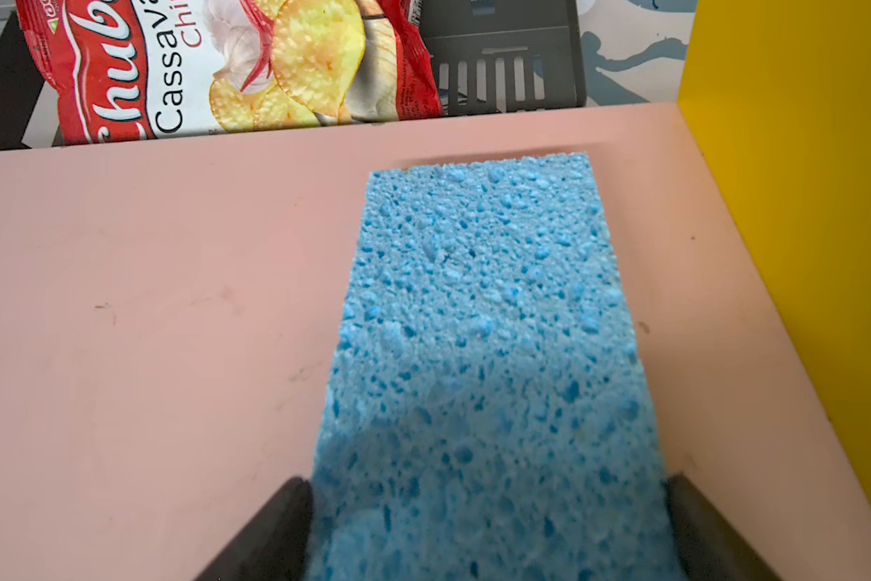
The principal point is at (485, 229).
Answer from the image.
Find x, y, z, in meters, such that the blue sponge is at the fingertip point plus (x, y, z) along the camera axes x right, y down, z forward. 0.001, -0.019, 0.009
